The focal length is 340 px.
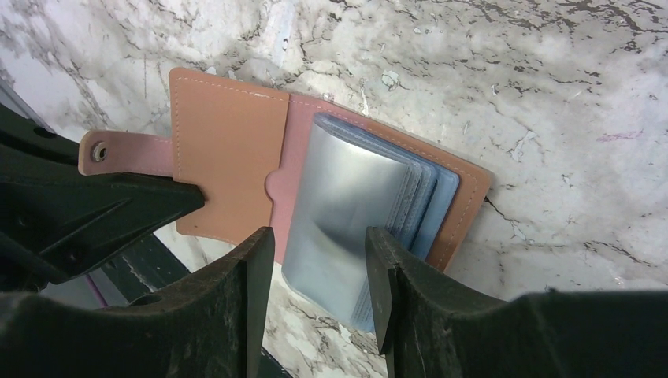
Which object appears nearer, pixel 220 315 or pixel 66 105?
pixel 220 315

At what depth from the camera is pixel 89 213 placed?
17.3 cm

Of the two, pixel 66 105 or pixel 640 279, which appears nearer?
pixel 640 279

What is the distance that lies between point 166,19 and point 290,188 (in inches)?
5.66

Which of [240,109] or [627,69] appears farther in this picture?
[240,109]

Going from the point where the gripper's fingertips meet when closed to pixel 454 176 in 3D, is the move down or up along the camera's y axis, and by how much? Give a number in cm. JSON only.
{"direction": "up", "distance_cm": 2.4}

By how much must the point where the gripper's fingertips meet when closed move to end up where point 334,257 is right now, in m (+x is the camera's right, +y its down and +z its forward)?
(0.006, 0.014, 0.016)

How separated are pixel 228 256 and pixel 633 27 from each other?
0.458 feet

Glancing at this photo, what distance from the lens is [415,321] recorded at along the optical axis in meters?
0.067

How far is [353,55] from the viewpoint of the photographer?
0.152m

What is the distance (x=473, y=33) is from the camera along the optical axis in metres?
0.123

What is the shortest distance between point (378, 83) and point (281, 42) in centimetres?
5.9

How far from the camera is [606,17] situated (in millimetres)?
102

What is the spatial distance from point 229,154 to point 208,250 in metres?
0.115

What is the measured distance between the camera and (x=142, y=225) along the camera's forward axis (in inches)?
7.49

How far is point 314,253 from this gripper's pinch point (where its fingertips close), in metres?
0.026

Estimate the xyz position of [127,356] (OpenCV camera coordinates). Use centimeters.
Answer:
(-3.0, 2.4, 4.8)

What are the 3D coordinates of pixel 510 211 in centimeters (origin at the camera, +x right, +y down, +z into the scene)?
(6.8, 0.8, 13.2)

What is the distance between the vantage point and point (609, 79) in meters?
0.105

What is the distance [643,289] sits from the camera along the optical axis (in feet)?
0.377

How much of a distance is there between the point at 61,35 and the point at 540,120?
393 mm

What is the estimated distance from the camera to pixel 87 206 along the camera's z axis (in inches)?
6.71

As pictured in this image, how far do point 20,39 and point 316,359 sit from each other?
453mm

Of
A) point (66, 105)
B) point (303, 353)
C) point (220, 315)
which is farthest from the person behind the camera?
point (66, 105)

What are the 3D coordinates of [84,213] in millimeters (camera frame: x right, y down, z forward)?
(-128, 11, 172)

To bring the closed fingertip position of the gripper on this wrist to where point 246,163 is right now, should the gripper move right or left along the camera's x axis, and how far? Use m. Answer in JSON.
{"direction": "left", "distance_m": 0.041}

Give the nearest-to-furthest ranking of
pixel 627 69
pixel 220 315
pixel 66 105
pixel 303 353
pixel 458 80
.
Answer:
pixel 220 315 < pixel 627 69 < pixel 458 80 < pixel 303 353 < pixel 66 105
